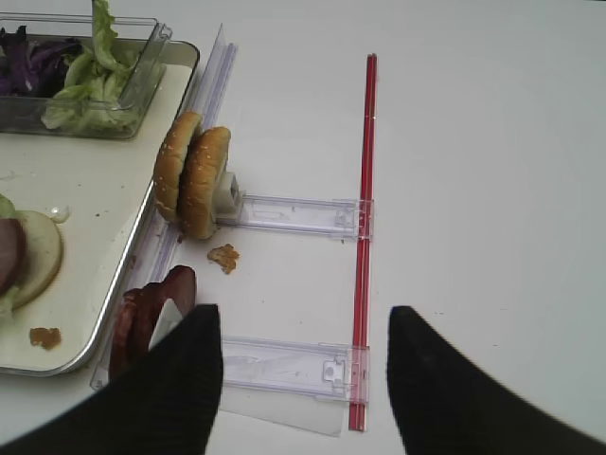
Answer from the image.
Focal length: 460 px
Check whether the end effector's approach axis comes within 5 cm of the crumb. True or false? False.
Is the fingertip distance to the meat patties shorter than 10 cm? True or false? False.
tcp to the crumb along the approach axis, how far 24.1 cm or so.
